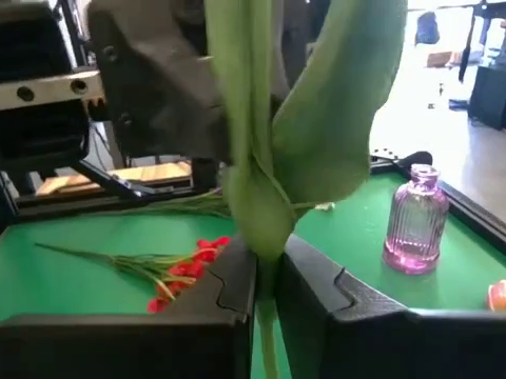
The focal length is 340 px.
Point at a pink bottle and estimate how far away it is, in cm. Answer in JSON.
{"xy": [419, 215], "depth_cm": 39.0}
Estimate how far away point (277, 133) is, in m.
0.081
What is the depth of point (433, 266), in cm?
41.8
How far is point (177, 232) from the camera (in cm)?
54.6
